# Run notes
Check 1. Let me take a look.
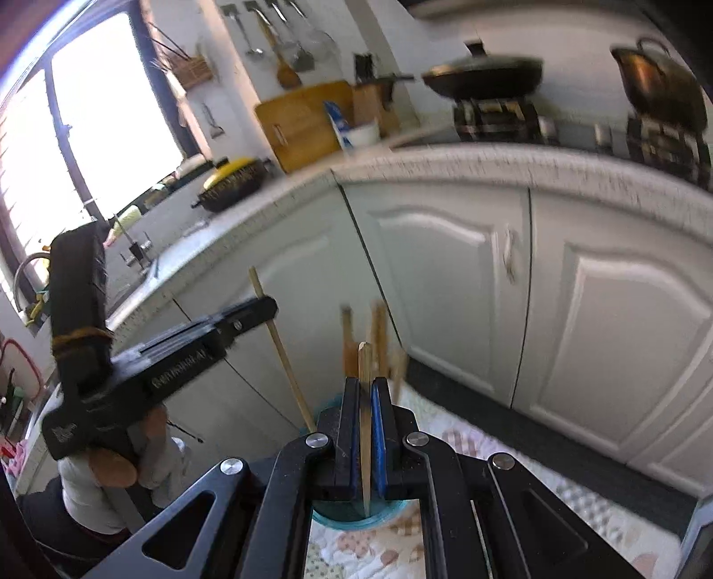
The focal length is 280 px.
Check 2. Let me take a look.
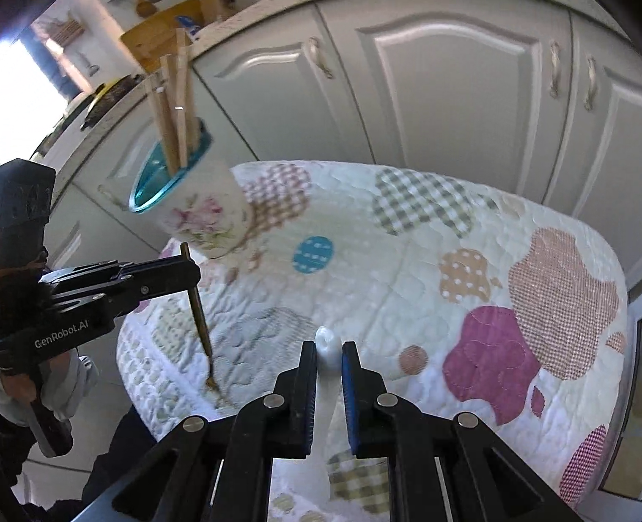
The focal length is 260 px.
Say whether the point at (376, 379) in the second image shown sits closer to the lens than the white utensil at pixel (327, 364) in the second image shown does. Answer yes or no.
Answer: yes
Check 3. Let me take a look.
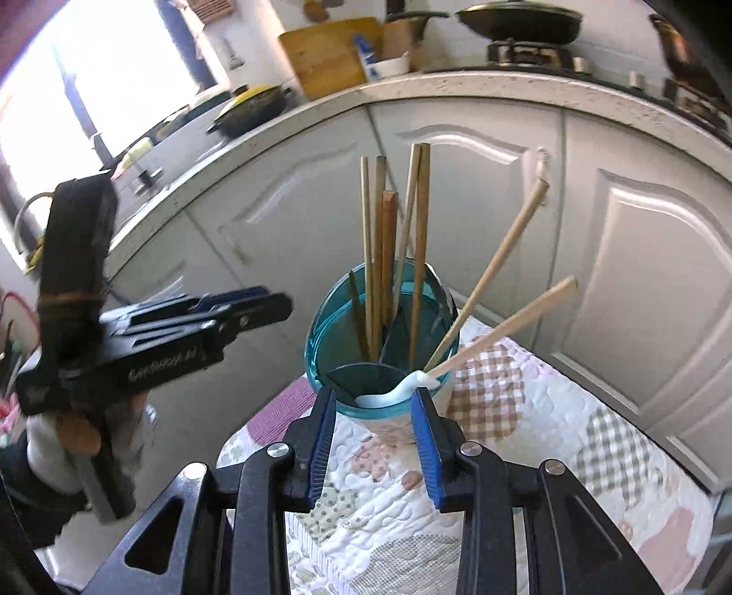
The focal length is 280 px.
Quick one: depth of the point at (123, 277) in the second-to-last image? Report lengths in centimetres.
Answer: approx. 12 centimeters
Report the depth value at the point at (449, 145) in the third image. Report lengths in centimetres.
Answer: approx. 47 centimeters
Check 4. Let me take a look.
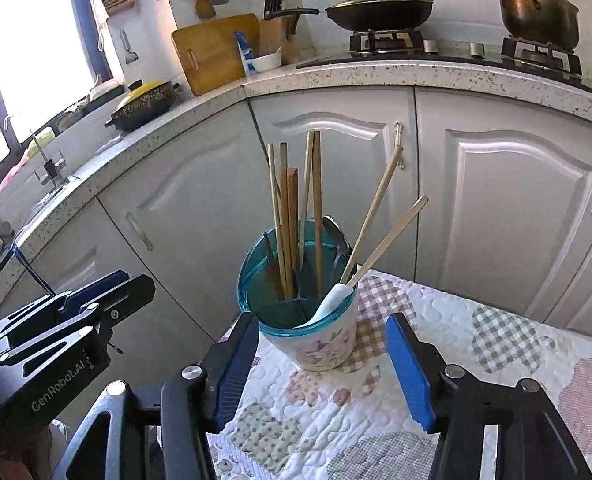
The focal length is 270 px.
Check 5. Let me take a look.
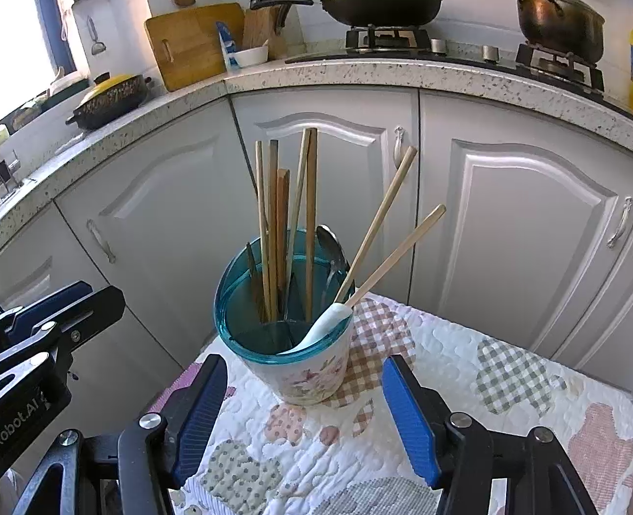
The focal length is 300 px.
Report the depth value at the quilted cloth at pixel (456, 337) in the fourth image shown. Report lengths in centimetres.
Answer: approx. 28 centimeters
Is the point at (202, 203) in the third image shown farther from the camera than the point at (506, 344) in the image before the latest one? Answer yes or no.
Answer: yes
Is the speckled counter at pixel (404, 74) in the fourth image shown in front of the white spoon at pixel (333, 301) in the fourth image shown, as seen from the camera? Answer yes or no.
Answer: no
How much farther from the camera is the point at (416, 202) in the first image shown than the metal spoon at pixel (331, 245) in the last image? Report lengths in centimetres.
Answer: 26 centimeters
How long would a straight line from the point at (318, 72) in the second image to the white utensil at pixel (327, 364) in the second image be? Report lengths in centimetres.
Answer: approx. 59 centimeters
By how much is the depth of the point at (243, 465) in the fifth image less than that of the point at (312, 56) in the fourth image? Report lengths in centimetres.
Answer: 74 centimeters
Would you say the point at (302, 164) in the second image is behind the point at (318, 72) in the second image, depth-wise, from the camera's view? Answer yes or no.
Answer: no
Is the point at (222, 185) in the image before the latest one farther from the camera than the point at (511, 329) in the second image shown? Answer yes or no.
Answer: yes
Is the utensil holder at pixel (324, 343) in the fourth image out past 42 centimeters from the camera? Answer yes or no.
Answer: no
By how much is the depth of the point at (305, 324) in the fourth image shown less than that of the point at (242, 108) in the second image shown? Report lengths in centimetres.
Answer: 44 centimeters
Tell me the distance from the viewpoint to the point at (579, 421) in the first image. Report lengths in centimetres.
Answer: approx. 50 centimeters
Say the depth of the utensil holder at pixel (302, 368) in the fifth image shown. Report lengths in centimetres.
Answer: approx. 22 centimeters
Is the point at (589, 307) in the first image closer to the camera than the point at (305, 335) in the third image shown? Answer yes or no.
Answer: yes
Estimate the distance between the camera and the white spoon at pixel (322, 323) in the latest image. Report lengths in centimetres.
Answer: approx. 21 centimeters
